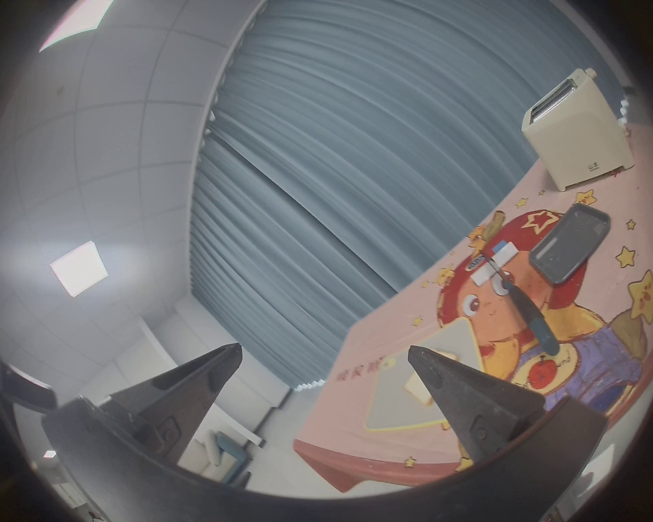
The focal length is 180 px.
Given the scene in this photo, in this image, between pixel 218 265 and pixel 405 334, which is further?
pixel 218 265

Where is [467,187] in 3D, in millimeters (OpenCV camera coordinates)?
(776, -403, 766)

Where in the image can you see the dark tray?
(570, 242)

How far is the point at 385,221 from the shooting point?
108.1 cm

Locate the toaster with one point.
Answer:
(579, 136)

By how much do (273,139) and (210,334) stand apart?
11.412ft

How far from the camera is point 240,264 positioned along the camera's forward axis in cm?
187.3

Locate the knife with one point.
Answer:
(524,309)

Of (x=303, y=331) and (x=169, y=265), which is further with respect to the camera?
(x=169, y=265)

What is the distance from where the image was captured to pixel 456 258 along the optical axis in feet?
1.514

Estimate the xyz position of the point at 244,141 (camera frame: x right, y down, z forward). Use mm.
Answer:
(-667, -981, 1198)

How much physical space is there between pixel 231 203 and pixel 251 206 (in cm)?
27.9

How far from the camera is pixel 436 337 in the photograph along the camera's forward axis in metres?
0.325

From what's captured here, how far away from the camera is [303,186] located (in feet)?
3.886

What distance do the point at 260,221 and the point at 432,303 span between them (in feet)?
4.742

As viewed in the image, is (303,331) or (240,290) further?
(240,290)

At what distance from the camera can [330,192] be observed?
1097mm

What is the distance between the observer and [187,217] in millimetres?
1978

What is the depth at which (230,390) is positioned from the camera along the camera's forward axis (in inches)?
101.98

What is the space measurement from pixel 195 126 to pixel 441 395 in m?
2.269
